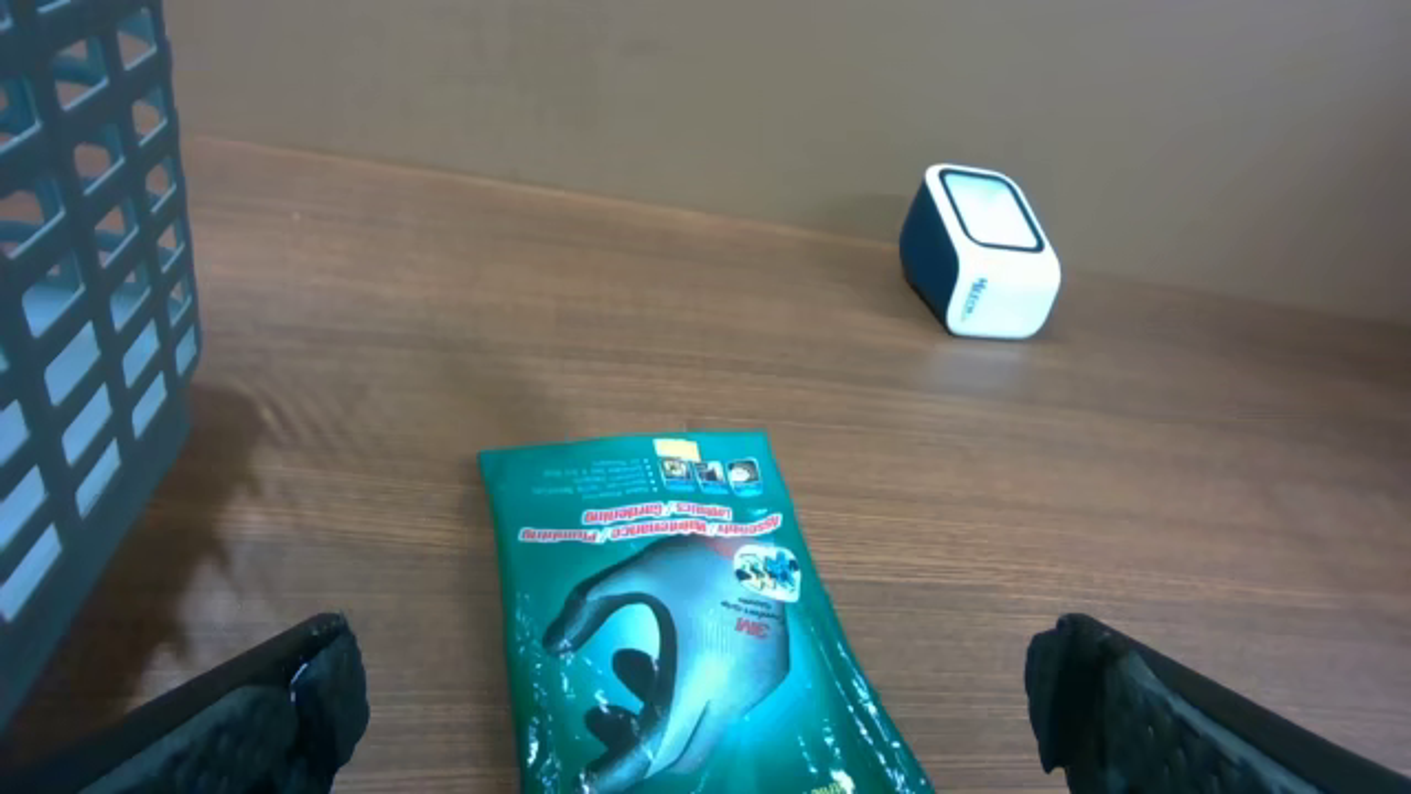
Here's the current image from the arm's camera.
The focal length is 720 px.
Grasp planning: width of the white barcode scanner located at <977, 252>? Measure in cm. 12.1 cm
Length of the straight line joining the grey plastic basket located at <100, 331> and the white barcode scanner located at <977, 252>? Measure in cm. 48.4 cm
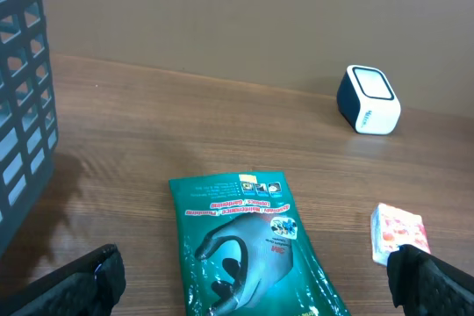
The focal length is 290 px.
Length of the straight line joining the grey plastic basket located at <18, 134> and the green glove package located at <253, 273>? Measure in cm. 21.4 cm
